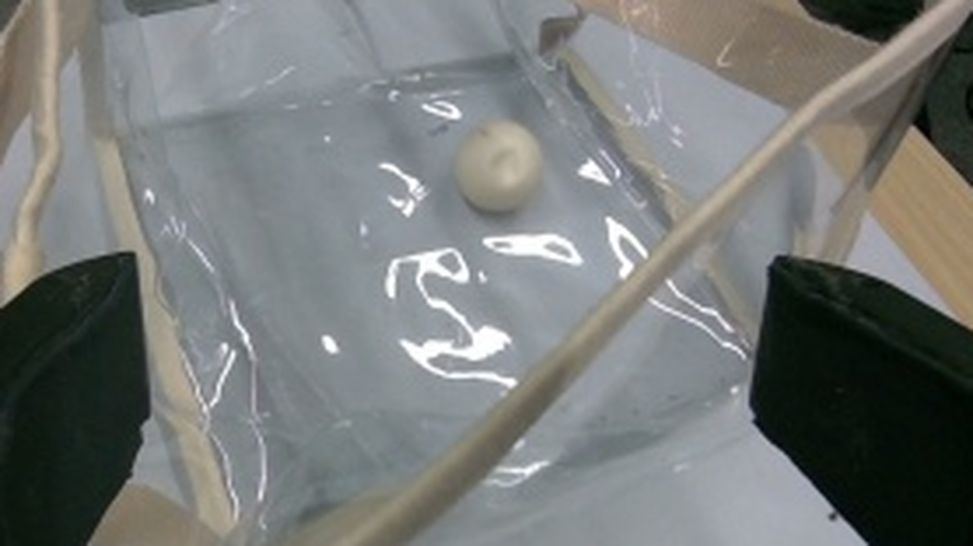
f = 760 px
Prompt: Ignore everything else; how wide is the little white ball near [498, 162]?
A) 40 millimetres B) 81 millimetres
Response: A)

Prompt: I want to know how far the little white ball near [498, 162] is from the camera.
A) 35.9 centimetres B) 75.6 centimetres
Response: A)

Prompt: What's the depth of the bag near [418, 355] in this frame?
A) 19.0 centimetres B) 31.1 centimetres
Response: B)

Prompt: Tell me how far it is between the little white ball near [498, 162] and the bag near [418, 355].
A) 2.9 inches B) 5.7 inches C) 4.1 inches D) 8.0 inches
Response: C)

